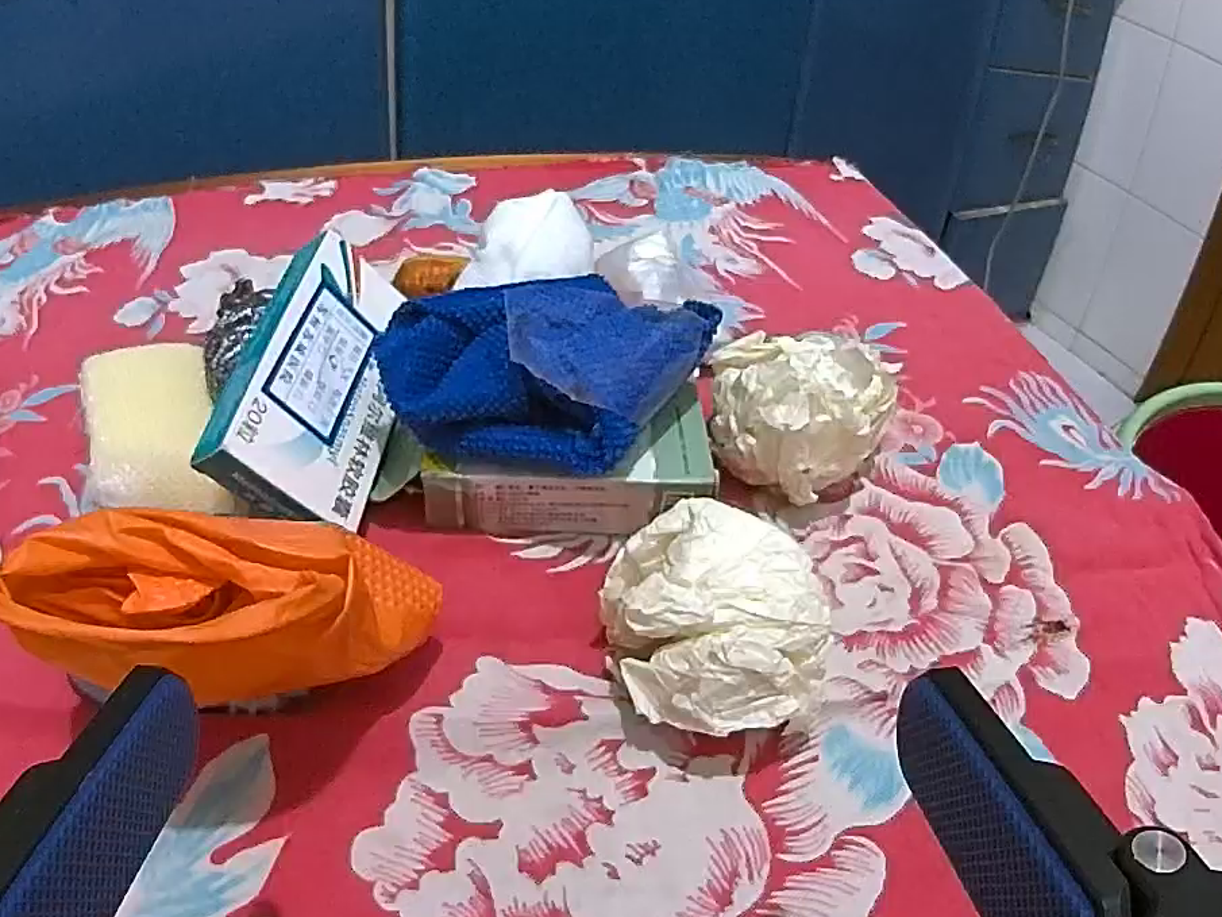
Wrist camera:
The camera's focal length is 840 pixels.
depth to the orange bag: 0.144 m
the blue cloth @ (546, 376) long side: 0.086 m
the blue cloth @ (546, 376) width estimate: 0.054 m
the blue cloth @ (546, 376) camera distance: 0.217 m
